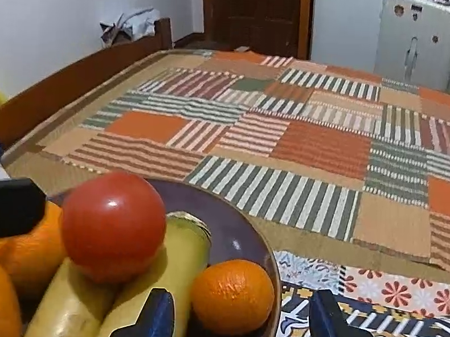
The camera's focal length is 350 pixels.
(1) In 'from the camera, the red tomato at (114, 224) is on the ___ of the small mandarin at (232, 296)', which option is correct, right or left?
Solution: left
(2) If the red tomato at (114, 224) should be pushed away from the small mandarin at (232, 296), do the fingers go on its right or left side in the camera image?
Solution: right
